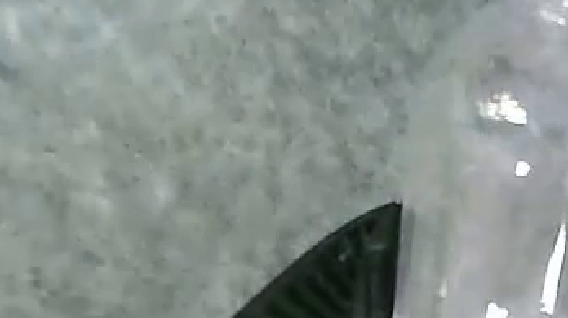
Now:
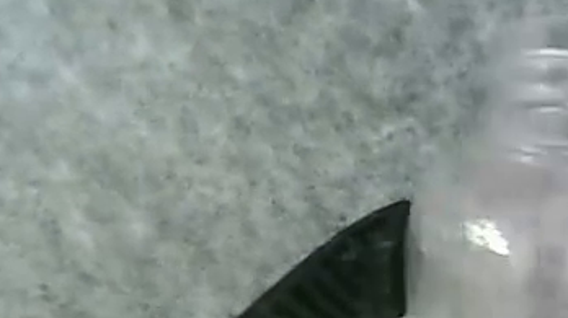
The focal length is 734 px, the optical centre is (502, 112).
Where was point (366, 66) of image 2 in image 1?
[411, 20]
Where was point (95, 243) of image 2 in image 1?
[110, 213]
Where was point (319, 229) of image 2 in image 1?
[347, 186]
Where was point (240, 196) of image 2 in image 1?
[270, 156]
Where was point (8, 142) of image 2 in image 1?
[30, 104]
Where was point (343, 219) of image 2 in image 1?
[370, 176]
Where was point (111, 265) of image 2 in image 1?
[121, 238]
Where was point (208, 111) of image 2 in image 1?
[250, 67]
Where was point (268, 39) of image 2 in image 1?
out of view
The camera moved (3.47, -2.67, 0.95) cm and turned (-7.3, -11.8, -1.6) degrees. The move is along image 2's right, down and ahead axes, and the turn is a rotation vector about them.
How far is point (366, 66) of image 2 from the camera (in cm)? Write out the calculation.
Match in image 1: (411, 20)
Lens distortion: small
Without the rotation = (411, 20) rotated by (7.3, 11.8, 1.6) degrees = (567, -77)
Shift in x = 567 - 366 = 201 px
Pixels from centre = 567 - 502 = 65 px
Depth = (focal length × move right - pixels from centre × move ahead) / shift = (734 × 3.47 - 65 × 0.95) / 201 = (2546.98 - 61.75) / 201 = 2485.23 / 201 = 12.4 cm
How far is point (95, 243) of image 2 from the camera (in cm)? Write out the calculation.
Match in image 1: (110, 213)
Lens distortion: small
Without the rotation = (110, 213) rotated by (7.3, 11.8, 1.6) degrees = (289, 106)
Shift in x = 289 - 95 = 194 px
Pixels from centre = 289 - 502 = -213 px
Depth = (focal length × move right - pixels from centre × move ahead) / shift = (734 × 3.47 - (-213) × 0.95) / 194 = (2546.98 - (-202.35)) / 194 = 2749.33 / 194 = 14.2 cm
